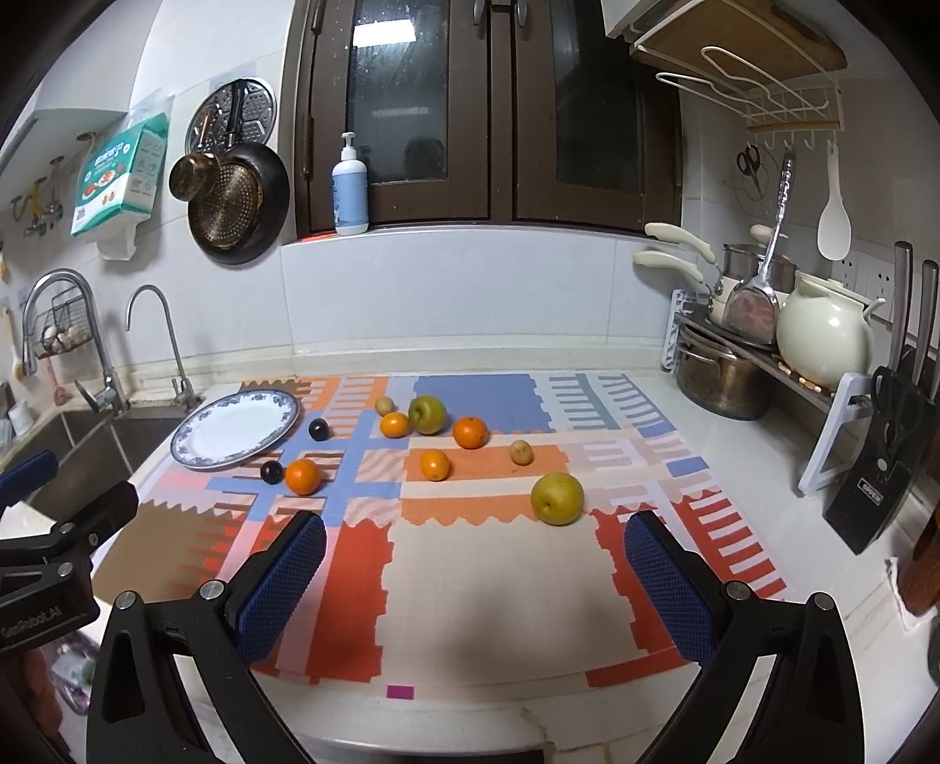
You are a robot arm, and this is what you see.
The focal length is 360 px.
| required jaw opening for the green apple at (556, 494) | 4.7 cm |
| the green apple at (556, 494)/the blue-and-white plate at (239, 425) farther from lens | the blue-and-white plate |
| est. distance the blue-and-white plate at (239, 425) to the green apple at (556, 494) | 45.2 cm |
